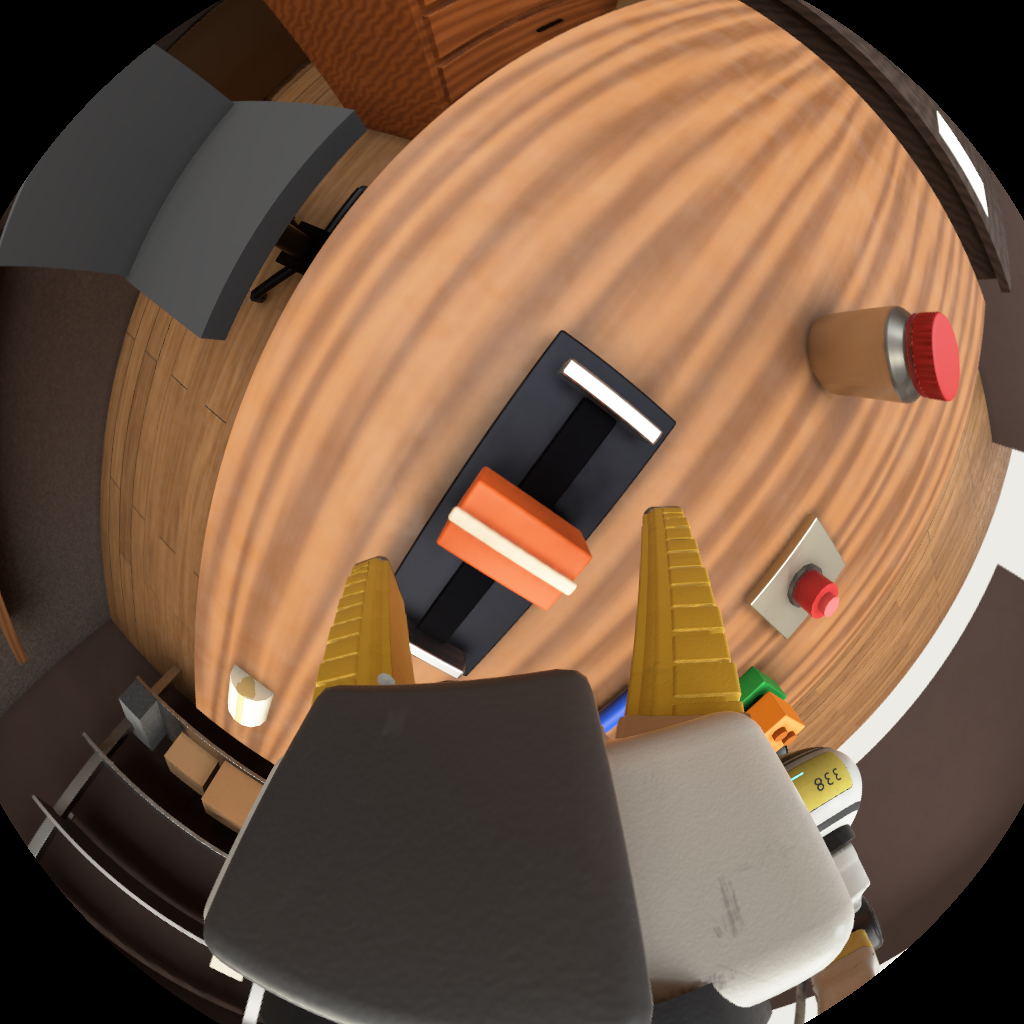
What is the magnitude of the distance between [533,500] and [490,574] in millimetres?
49

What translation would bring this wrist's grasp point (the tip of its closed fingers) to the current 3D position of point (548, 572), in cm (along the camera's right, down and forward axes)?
(1.6, 0.7, 0.6)

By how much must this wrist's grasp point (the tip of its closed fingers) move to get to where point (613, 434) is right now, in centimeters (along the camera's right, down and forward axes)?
(5.7, -6.8, 3.2)

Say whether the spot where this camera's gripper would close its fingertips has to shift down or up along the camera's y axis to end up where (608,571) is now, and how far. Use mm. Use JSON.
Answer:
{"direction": "down", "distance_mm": 22}

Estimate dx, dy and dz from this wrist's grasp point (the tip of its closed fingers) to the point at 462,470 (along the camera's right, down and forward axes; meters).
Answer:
(-0.032, -0.047, 0.040)

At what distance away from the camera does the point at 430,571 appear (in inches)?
9.02

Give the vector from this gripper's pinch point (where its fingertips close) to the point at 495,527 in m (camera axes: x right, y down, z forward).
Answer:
(-0.010, -0.015, 0.003)

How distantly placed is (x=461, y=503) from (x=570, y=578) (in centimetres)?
6.7

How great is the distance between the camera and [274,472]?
234mm

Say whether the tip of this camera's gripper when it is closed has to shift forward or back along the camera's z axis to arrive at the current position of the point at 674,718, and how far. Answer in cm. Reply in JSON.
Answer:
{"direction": "back", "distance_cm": 11.7}

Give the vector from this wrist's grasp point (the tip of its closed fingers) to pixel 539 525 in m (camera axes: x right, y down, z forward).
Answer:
(0.011, -0.016, 0.002)

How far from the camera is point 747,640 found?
11.05 inches

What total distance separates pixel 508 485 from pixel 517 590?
5.6 cm

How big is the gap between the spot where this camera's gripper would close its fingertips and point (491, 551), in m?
0.015

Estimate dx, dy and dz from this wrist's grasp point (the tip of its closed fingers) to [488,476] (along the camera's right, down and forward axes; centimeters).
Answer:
(-1.5, -4.1, 1.2)

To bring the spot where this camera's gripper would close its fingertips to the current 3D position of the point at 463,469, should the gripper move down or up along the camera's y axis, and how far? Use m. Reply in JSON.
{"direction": "up", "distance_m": 0.048}

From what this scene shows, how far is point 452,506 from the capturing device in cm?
21.5

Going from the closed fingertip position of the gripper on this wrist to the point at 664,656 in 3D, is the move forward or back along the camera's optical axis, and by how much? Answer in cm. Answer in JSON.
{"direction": "back", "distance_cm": 9.9}

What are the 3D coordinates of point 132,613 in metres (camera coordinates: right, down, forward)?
(-2.455, 0.657, 1.276)

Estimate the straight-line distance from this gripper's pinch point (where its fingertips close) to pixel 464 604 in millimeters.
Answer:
79
